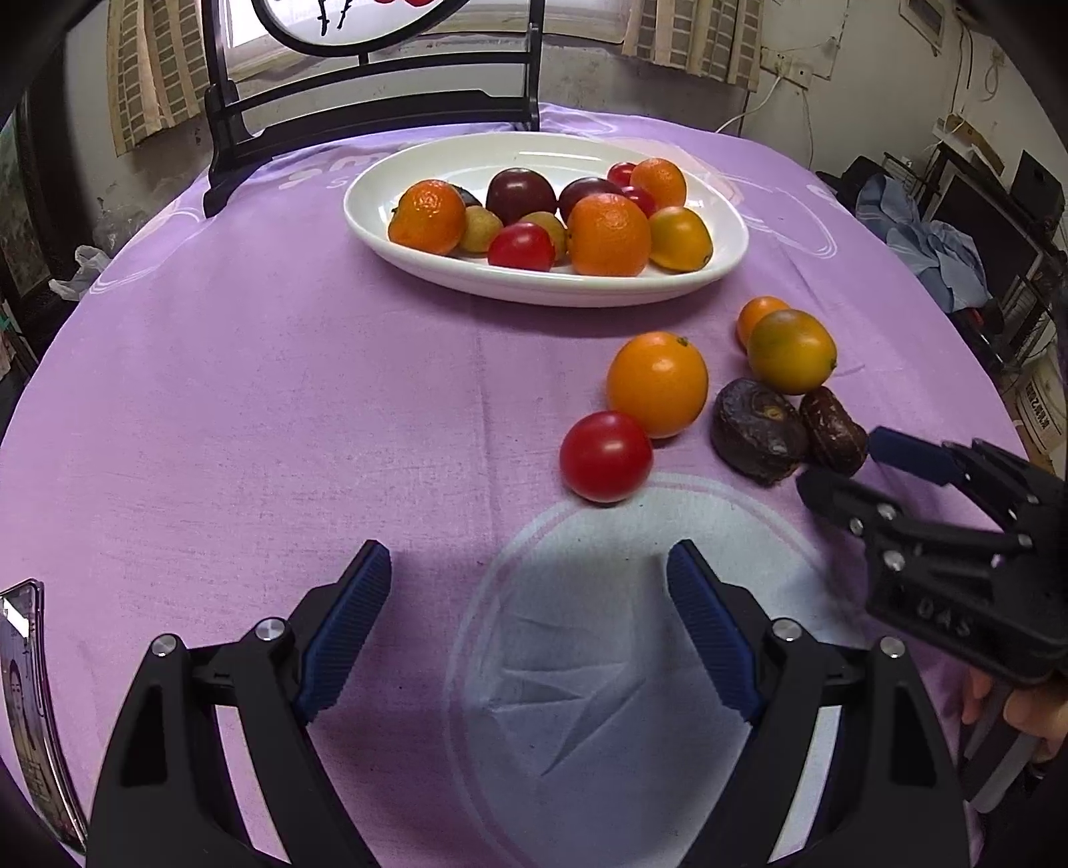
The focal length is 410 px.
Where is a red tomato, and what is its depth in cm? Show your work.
Location: (606, 456)
Opposite edges: (584, 499), (627, 414)
Size in the image = √((627 - 584)² + (499 - 414)²) = 95 px
Actual size ≈ 3.0 cm
Distance from the camera = focal length × actual size / size in the image = 410 × 3.0 / 95 = 12.9 cm
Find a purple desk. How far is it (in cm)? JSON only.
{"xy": [268, 400], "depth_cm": 15.3}
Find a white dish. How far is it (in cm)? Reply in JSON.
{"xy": [428, 264], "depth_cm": 15.6}
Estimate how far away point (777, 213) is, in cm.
29.0
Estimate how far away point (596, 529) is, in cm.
13.3
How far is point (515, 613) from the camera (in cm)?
11.7
